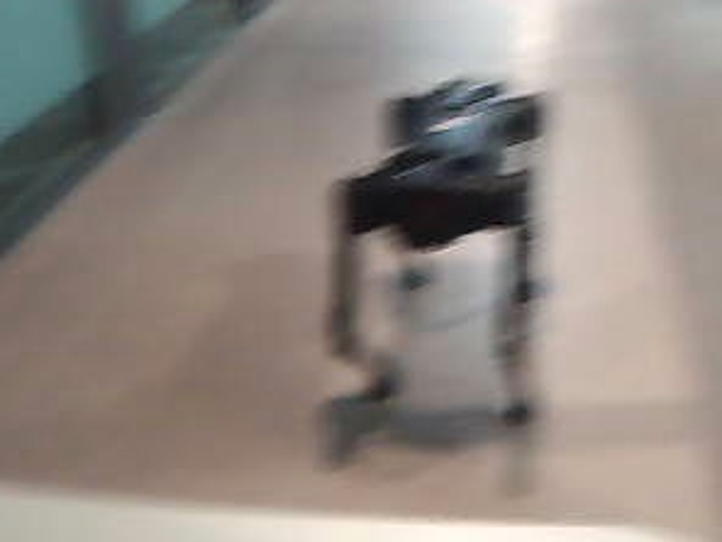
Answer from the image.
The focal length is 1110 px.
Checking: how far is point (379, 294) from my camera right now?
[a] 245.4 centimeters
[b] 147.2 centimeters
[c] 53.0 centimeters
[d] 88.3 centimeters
a

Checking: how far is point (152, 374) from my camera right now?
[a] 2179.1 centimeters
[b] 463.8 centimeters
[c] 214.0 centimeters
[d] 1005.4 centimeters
c

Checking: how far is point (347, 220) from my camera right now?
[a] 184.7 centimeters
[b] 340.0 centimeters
a

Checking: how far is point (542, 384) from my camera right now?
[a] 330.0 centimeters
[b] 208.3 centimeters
b

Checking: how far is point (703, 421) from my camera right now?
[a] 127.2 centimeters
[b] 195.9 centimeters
b

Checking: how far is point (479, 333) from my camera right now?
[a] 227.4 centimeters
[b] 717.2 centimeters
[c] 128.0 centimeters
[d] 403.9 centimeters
a

